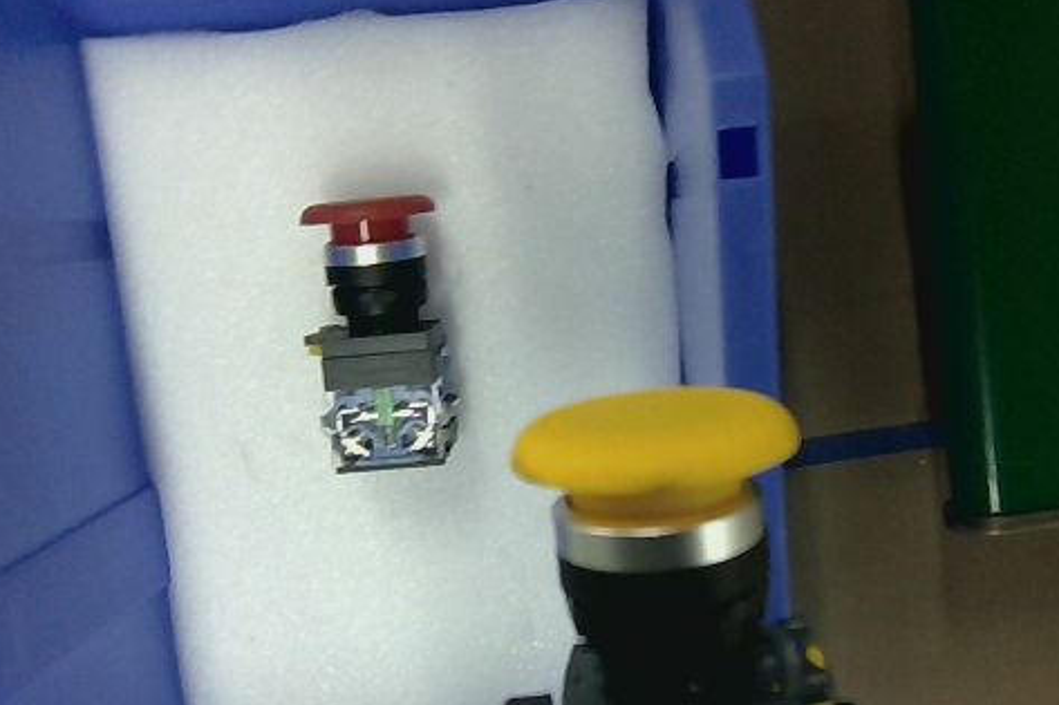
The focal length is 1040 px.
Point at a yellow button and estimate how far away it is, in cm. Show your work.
Location: (670, 455)
Endpoints: (513, 464), (795, 450)
Apparent span = √((795 - 513)² + (464 - 450)²) = 282 px
Actual span ≈ 4.0 cm
Distance = focal length · actual span / apparent span = 1040 · 4.0 / 282 = 14.8 cm
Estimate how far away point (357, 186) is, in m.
0.322
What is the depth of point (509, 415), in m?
0.333
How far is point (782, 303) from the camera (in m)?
0.357
